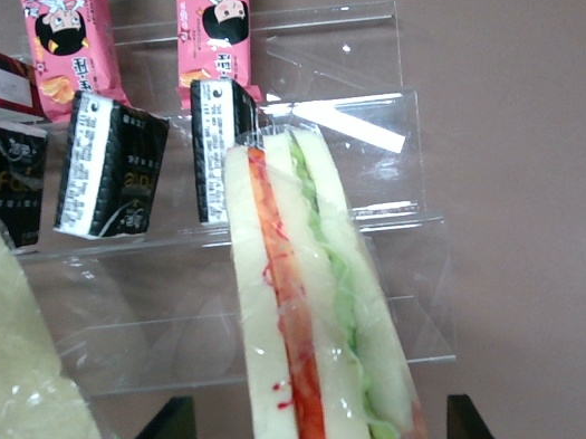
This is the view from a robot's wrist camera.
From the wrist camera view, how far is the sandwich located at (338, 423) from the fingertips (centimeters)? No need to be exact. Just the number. 3
